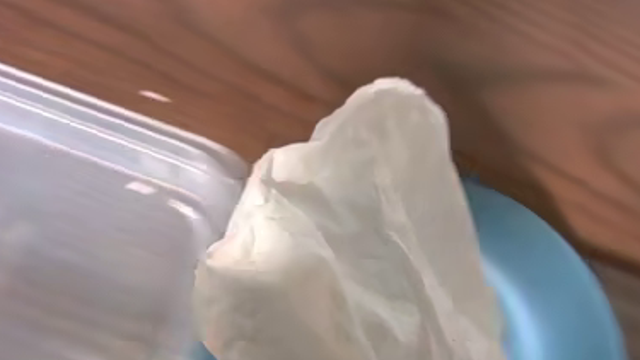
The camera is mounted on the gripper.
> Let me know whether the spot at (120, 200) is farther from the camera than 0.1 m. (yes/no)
Yes
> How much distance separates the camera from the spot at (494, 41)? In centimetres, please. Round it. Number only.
34
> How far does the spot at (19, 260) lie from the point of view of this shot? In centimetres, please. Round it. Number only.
28
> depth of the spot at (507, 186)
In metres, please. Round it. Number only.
0.32
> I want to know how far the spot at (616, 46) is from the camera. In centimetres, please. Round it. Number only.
35
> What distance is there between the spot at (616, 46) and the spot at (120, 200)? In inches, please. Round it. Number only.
12
